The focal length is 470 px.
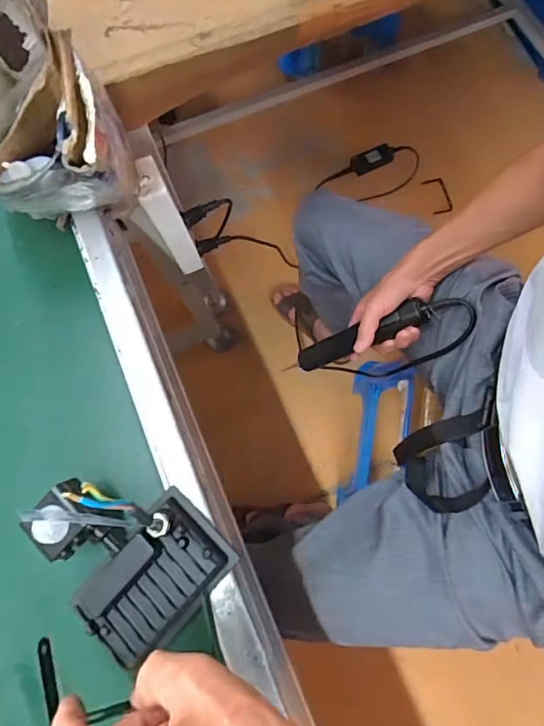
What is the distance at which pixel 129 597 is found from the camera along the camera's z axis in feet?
1.20

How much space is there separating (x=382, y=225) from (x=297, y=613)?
51.5cm

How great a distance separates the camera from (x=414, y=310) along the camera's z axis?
22.75 inches

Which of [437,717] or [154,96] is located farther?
[437,717]

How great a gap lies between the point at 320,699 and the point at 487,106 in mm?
1608

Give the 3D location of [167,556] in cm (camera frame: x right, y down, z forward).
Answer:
(-7.4, 13.6, 36.7)

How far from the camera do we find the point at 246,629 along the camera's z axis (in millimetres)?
371

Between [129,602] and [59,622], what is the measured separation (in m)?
0.09

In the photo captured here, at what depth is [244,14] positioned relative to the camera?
46.1 cm

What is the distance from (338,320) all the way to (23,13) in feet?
2.47

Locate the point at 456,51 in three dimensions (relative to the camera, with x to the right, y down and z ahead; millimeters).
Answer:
(556, -937, 1278)

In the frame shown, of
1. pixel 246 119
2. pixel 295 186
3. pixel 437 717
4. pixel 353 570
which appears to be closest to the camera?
pixel 353 570

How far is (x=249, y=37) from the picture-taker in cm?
45.1

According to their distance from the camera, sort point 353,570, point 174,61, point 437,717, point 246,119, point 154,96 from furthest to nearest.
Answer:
point 246,119 > point 437,717 > point 353,570 > point 154,96 > point 174,61

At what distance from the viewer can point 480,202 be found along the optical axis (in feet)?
1.64

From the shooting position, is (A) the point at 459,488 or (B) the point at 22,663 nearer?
(B) the point at 22,663

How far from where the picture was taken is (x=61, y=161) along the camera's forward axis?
350 millimetres

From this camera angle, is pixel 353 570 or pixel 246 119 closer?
pixel 353 570

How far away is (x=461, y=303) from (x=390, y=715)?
909mm

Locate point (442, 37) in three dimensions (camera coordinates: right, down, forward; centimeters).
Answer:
(50.1, -95.7, 124.6)

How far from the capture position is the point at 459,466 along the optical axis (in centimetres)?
52.7

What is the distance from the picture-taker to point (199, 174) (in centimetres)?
128.1

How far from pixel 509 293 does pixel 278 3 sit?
41.4 centimetres
